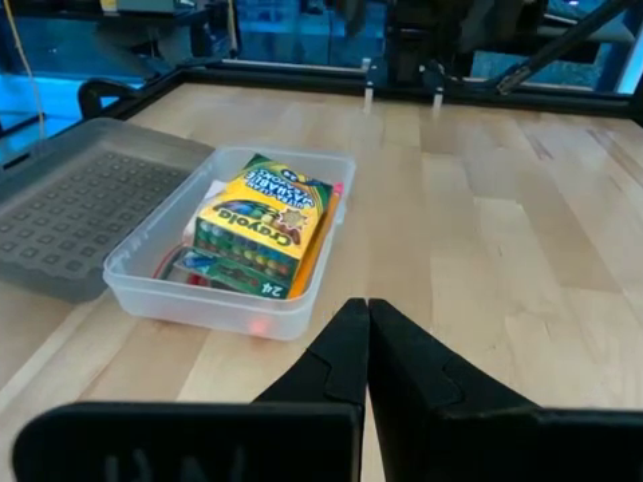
1. The spot at pixel column 484, row 331 and the green-and-yellow crayon box at column 263, row 220: distance? Use cm. Number only.
16.1
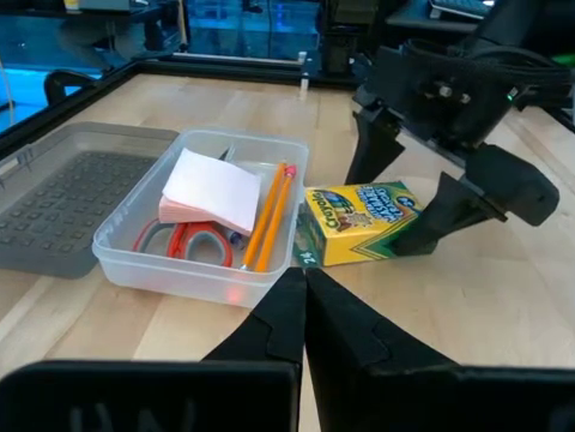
2. The spot at pixel column 489, row 79 and the red-handled scissors at column 195, row 244: distance? Use cm. Number only.
23.0
